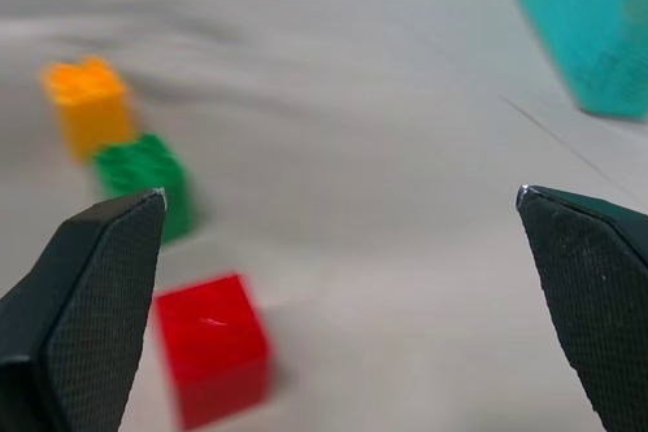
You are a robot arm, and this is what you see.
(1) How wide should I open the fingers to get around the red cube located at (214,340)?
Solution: About 27 mm.
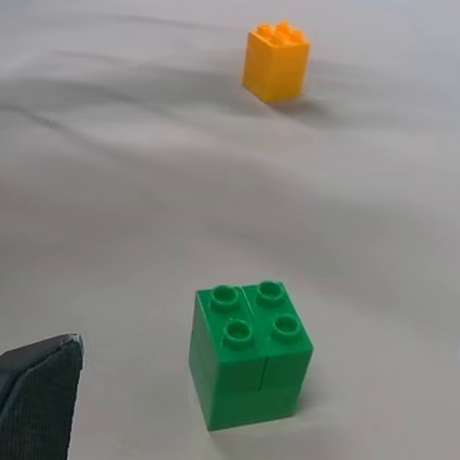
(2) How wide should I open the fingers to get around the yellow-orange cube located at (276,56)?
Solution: About 38 mm.
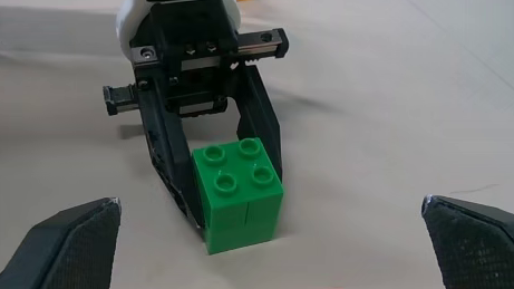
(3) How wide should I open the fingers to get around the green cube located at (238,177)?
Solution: About 31 mm.
